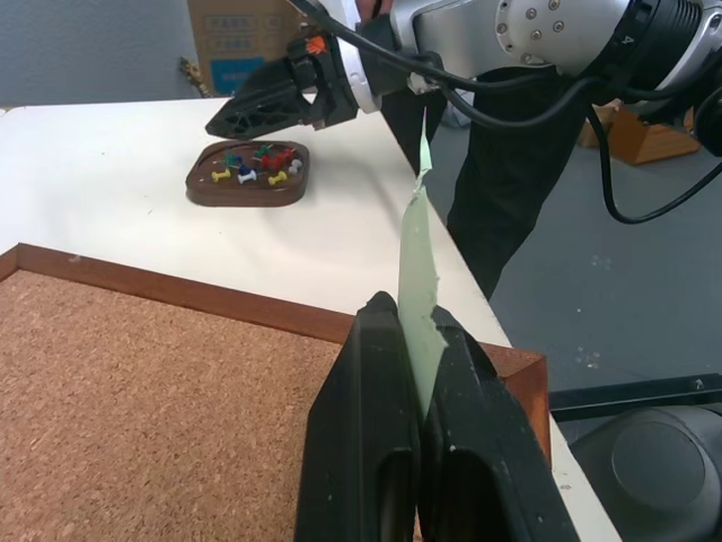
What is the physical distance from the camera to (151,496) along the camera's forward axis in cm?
15.0

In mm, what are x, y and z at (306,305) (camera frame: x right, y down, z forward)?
(-27, 15, 224)

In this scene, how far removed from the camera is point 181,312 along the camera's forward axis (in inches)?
8.69

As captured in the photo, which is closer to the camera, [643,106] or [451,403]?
[451,403]

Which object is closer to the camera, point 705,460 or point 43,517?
point 43,517

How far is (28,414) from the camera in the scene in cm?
17.3

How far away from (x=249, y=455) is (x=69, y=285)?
0.491 ft

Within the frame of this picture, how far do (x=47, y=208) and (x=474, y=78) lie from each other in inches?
12.36

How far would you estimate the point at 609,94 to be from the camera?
0.264m

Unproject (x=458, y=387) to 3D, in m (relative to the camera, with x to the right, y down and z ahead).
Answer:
(0.014, 0.017, 0.065)

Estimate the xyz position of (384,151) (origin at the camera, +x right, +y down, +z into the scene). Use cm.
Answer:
(2.1, -11.2, 40.5)

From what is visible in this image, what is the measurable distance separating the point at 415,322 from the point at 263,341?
14.1 cm

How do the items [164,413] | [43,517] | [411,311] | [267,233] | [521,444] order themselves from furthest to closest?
[267,233] → [164,413] → [43,517] → [411,311] → [521,444]

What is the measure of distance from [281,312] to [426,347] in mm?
156

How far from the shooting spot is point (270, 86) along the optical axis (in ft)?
0.979

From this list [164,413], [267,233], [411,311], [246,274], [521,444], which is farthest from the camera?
[267,233]

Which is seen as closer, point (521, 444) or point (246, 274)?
point (521, 444)

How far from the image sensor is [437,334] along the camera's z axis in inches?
2.85

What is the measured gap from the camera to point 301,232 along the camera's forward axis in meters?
0.302

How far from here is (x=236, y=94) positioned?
1.031 feet

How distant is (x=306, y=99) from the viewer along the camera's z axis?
30.7 centimetres

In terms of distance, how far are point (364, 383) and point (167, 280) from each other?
0.202m

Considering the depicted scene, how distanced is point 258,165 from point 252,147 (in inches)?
1.37
